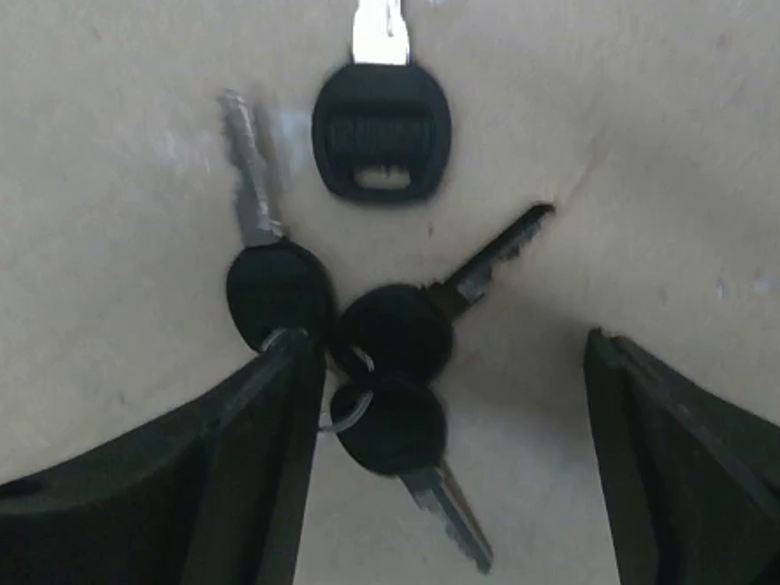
Side of the small key near <392, 440> with respect to the end effector: left or right? Answer: Left.
